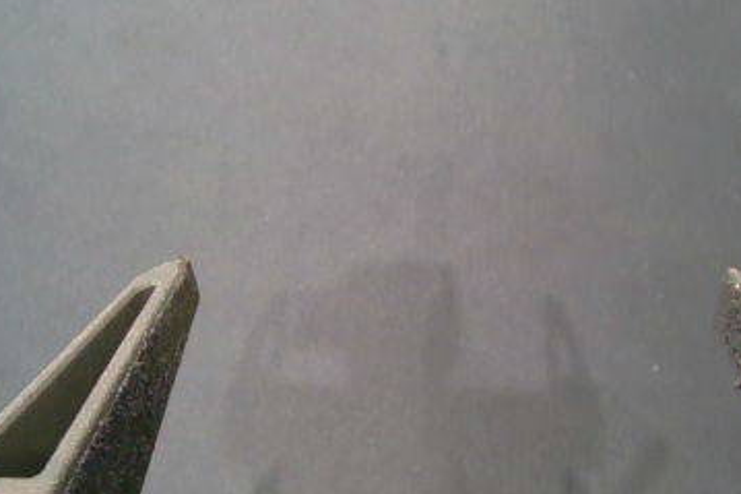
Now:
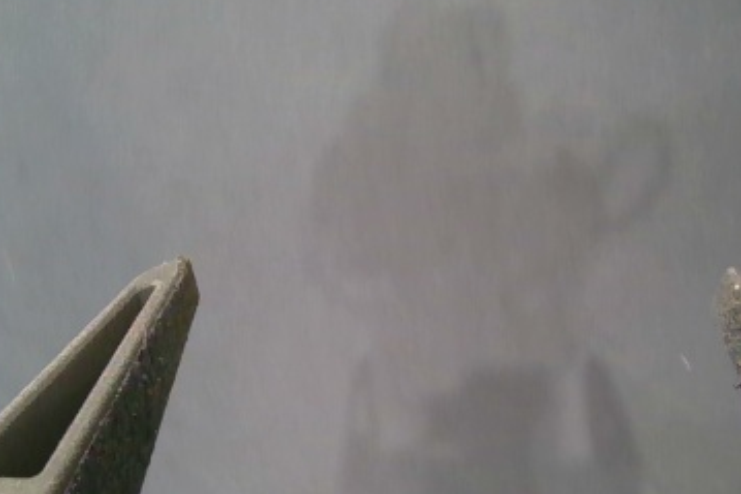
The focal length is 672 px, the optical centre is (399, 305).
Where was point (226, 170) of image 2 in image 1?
[152, 112]
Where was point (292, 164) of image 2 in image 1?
[228, 116]
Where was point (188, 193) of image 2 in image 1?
[102, 128]
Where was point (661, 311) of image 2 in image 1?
[626, 308]
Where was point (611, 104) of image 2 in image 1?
[576, 106]
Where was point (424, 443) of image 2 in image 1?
[328, 434]
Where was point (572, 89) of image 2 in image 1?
[536, 89]
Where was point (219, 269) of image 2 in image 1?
[116, 208]
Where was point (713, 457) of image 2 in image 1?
[690, 485]
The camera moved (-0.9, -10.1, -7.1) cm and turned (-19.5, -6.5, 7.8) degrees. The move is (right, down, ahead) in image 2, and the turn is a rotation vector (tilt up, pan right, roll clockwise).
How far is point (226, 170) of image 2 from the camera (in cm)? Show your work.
In image 1: (152, 112)
Lens distortion: small
Without the rotation = (152, 112) rotated by (19.5, 6.5, -7.8) degrees = (160, -121)
Disparity in y = -121 - 170 = -291 px
Pixels from centre = -121 - 305 = -426 px
Depth = (focal length * move down - pixels from centre * move ahead) / disparity = (672 * (-10.1) - (-426) * (-7.1)) / (-291) = (-6787.2 - 3024.6) / (-291) = -9811.8 / (-291) = 33.7 cm
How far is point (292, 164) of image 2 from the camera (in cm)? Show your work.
In image 1: (228, 116)
Lens distortion: small
Without the rotation = (228, 116) rotated by (19.5, 6.5, -7.8) degrees = (242, -133)
Disparity in y = -133 - 164 = -297 px
Pixels from centre = -133 - 305 = -438 px
Depth = (focal length * move down - pixels from centre * move ahead) / disparity = (672 * (-10.1) - (-438) * (-7.1)) / (-297) = (-6787.2 - 3109.8) / (-297) = -9897 / (-297) = 33.3 cm
